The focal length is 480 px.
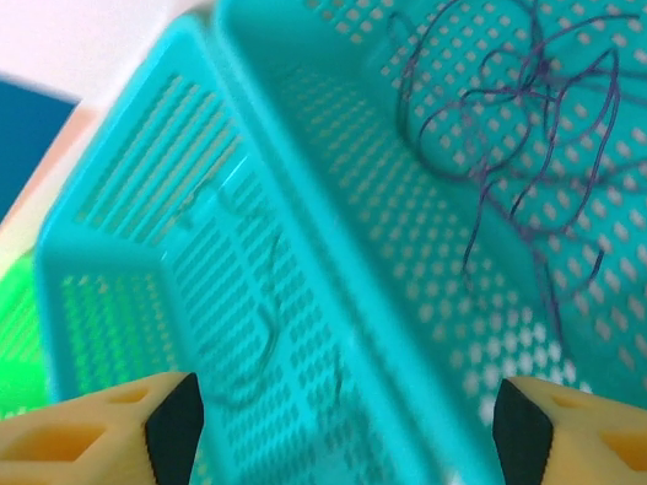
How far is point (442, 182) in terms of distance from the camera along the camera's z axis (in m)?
0.29

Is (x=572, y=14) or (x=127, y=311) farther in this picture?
(x=127, y=311)

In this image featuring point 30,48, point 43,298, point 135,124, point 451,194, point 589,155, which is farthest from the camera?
point 43,298

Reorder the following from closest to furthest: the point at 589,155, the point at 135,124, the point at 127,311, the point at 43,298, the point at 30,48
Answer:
the point at 589,155 → the point at 30,48 → the point at 135,124 → the point at 43,298 → the point at 127,311

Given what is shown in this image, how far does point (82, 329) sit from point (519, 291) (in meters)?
0.34

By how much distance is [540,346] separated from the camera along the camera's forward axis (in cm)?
22.9

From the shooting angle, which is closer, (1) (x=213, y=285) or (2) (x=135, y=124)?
(2) (x=135, y=124)

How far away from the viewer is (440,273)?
223 millimetres

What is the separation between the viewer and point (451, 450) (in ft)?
0.53

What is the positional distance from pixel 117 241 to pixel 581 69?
0.39 meters

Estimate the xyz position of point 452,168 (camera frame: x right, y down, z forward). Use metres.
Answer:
(0.078, -0.044, 0.286)

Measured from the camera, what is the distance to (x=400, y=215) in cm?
23.8

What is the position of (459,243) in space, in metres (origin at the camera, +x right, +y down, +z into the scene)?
(0.073, 0.001, 0.255)

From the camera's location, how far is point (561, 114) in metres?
0.25

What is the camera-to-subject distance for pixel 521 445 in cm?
8.2

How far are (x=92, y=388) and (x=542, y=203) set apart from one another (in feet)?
1.11

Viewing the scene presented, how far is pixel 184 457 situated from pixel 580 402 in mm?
70

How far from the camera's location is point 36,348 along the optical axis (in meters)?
0.51

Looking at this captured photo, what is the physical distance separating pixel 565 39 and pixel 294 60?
0.16 metres

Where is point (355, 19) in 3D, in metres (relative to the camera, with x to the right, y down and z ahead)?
(0.022, -0.151, 0.318)

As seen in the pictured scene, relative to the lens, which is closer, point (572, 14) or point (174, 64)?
point (572, 14)

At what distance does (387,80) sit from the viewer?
12.79 inches

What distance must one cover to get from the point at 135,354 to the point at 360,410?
8.14 inches
